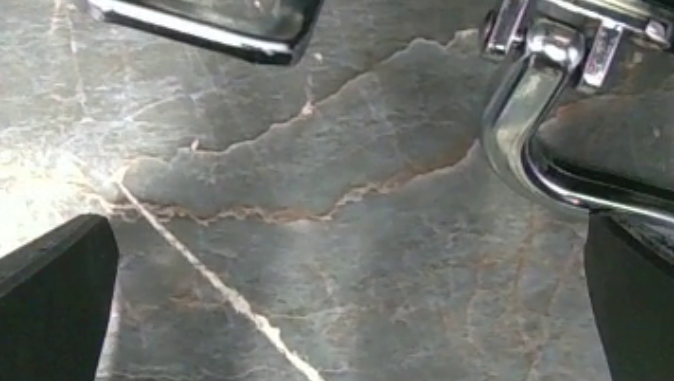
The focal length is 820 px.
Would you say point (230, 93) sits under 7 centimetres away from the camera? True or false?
False
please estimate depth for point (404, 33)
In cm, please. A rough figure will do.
It's about 15 centimetres away.
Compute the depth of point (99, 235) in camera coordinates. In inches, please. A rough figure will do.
I'd say 6 inches.
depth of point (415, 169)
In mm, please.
I'd estimate 157 millimetres.
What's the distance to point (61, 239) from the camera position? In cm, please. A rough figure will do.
It's about 13 centimetres away.
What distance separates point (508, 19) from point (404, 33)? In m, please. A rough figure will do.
My estimate is 0.03 metres.
